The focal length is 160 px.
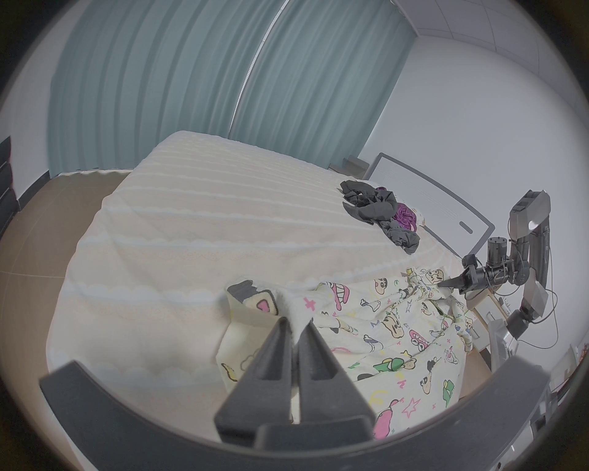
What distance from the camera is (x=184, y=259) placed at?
169 mm

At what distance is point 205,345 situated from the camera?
111 mm

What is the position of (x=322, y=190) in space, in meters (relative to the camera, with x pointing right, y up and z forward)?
(0.125, 0.197, 0.674)

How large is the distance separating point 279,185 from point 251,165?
0.180 metres

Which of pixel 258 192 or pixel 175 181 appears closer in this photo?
pixel 175 181

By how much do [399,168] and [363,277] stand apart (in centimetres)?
178.3

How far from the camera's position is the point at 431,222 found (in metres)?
1.237

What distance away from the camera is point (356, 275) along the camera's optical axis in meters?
0.278

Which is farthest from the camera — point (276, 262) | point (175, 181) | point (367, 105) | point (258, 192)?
point (367, 105)

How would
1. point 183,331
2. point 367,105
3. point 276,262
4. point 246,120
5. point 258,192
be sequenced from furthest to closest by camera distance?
point 367,105 → point 246,120 → point 258,192 → point 276,262 → point 183,331

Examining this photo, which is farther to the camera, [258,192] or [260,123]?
[260,123]

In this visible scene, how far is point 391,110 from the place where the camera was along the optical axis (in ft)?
4.741

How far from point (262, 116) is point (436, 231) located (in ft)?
6.193

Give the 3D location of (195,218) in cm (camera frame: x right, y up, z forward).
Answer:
(-15.7, 2.7, 23.1)

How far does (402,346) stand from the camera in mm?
157

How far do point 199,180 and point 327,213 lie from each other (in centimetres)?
35.9

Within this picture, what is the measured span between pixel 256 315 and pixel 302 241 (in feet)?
0.675

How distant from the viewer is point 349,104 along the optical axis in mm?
1358

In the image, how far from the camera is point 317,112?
4.230 ft

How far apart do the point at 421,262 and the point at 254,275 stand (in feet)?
2.005

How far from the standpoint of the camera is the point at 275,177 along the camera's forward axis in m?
0.565

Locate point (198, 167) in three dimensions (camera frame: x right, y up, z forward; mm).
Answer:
(-273, 197, 395)

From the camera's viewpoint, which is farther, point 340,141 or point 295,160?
point 340,141
